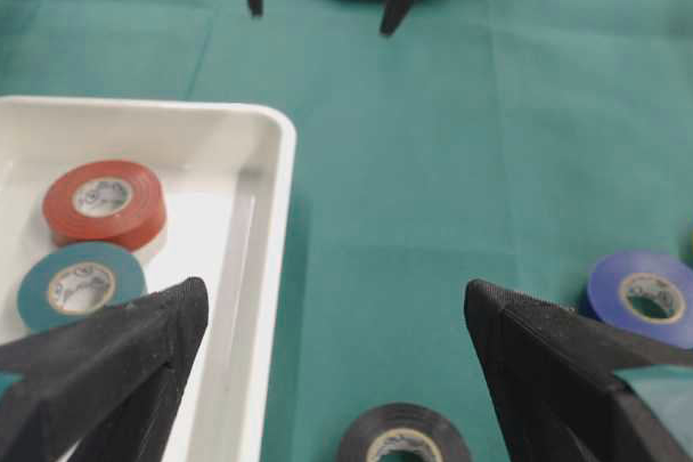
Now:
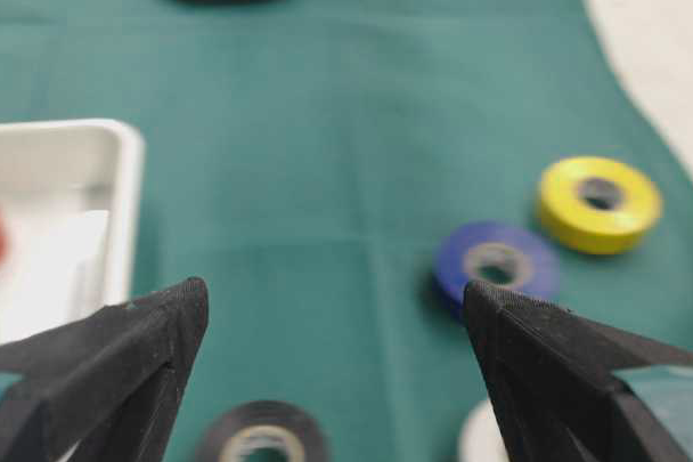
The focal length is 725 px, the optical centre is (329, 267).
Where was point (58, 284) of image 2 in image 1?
[209, 262]
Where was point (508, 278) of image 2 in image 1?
[664, 313]
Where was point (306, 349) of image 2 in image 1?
[446, 357]
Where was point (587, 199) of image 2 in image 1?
out of view
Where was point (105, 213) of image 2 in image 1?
[258, 198]
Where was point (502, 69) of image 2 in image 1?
[661, 95]
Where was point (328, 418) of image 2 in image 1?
[466, 429]
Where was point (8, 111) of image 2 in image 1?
[169, 89]
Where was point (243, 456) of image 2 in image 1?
[382, 457]
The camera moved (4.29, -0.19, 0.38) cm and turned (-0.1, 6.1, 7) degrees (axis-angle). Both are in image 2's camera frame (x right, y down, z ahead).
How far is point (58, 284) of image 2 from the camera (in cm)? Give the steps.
Same point in image 1: (209, 262)
Lens distortion: small
Corrected for the turn = (209, 262) rotated by (0.1, -6.1, -7) degrees = (128, 280)
Parallax in x = 128 - 58 = 70 px
Pixels from centre = 128 - 329 = -201 px
Depth = (focal length * move right - pixels from centre * move ahead) / parallax = (725 * 4.29 - (-201) * 0.38) / 70 = (3110.25 - (-76.38)) / 70 = 3186.63 / 70 = 45.5 cm
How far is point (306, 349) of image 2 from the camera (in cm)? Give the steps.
Same point in image 1: (446, 357)
Lens distortion: small
Corrected for the turn = (446, 357) rotated by (0.1, -6.1, -7) degrees = (378, 345)
Parallax in x = 378 - 306 = 72 px
Pixels from centre = 378 - 329 = 49 px
Depth = (focal length * move right - pixels from centre * move ahead) / parallax = (725 * 4.29 - 49 * 0.38) / 72 = (3110.25 - 18.62) / 72 = 3091.63 / 72 = 42.9 cm
